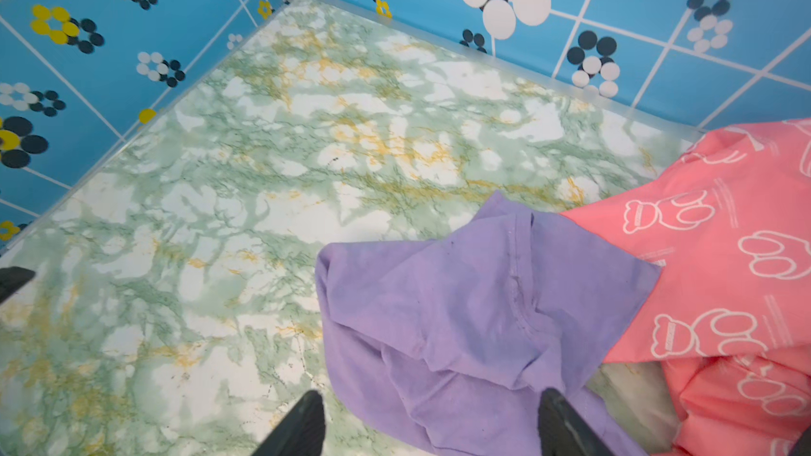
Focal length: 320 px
In the approach direction, what's the distance between the fingertips and the coral-pink jacket at x=742, y=250? Tell me briefly.
The coral-pink jacket at x=742, y=250 is 149 mm ahead.
From the jaws, how far left or right is the coral-pink jacket at x=742, y=250? Tell me briefly.
Roughly 246 mm to the right for the coral-pink jacket at x=742, y=250.
